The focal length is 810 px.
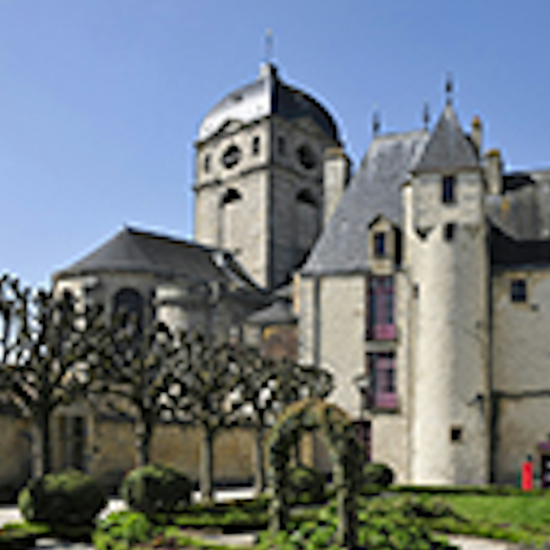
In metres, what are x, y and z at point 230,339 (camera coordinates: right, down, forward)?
(-1.84, 2.65, 33.30)

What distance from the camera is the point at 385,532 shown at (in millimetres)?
12544

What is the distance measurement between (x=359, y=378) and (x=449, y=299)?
416 centimetres

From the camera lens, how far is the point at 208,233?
4505 cm

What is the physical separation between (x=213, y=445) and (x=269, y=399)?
14.0 ft

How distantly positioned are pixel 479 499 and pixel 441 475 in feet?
18.3

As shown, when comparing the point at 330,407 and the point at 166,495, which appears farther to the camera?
the point at 166,495

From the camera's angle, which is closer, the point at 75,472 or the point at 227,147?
the point at 75,472

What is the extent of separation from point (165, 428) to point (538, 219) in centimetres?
1523

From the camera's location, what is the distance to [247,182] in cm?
4378

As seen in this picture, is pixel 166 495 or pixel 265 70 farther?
pixel 265 70

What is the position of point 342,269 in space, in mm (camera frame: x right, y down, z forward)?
(2487, -218, 29668)

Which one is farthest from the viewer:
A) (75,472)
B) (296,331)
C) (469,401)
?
(296,331)

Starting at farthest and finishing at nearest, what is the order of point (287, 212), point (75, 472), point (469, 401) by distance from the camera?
point (287, 212)
point (469, 401)
point (75, 472)

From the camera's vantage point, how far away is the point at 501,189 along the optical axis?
31.0m

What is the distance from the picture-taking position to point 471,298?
2678cm

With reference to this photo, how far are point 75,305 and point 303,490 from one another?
1946 cm

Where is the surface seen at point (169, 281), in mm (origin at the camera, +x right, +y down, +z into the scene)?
(-4687, 290, 35823)

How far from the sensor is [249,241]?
42933 millimetres

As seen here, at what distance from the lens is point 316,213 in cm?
4576

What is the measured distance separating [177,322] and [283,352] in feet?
17.9

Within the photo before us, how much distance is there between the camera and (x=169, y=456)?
86.9ft

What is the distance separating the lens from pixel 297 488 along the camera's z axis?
1923 cm
